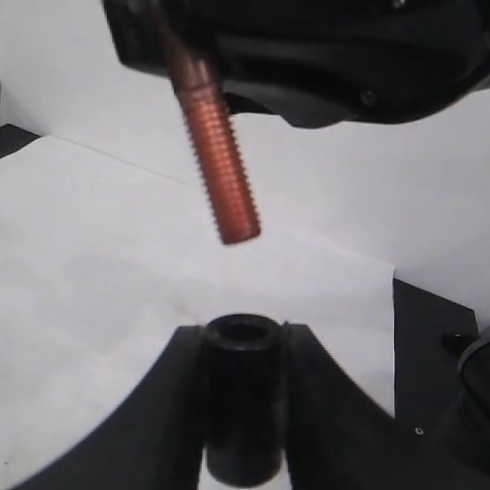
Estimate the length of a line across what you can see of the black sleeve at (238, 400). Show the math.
Physical size ≈ 1.6 cm
Edge pixels: (207, 400), (283, 400)
Size in the image = 283 − 207 = 76 px
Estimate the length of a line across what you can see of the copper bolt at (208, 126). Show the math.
Physical size ≈ 4.3 cm
Edge pixels: (182, 42), (245, 241)
Size in the image = √((245 − 182)² + (241 − 42)²) = 209 px
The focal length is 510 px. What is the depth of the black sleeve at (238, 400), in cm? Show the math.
Depth = focal length × physical size / size in the image = 510 × 1.6 / 76 = 10.7 cm
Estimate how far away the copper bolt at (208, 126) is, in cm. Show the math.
Depth = focal length × physical size / size in the image = 510 × 4.3 / 209 = 10.5 cm
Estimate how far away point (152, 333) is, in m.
0.522
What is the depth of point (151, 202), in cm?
72.7
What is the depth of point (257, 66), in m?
0.121
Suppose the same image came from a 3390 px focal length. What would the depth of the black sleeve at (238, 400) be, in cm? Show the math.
Depth = focal length × physical size / size in the image = 3390 × 1.6 / 76 = 71.4 cm
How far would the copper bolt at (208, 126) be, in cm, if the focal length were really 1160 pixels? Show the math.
Depth = focal length × physical size / size in the image = 1160 × 4.3 / 209 = 23.9 cm
